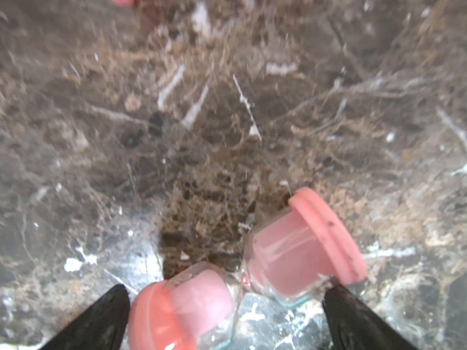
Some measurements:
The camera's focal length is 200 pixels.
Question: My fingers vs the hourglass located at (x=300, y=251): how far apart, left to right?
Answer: Right by 0.029 meters.

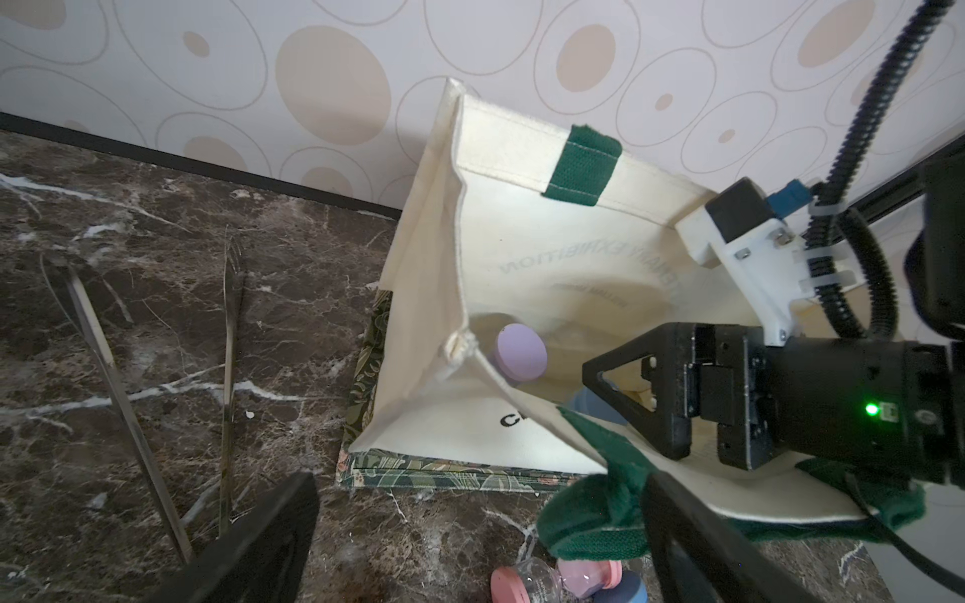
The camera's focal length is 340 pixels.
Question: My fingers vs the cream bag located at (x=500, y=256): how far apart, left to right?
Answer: Right by 0.016 meters.

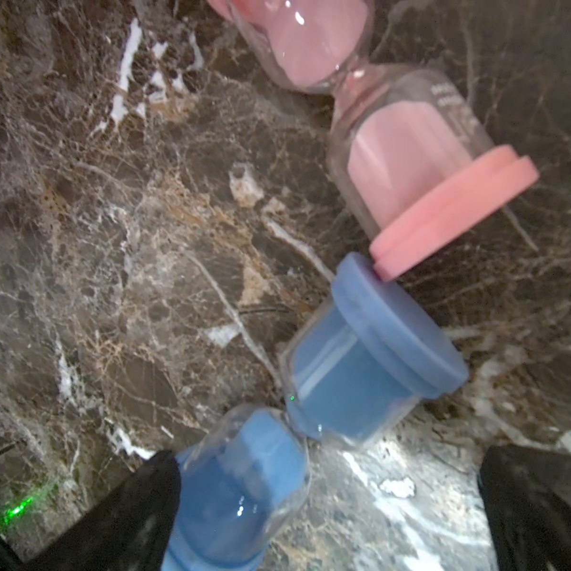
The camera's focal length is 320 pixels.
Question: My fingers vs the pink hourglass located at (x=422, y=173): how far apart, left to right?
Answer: Right by 0.021 meters.

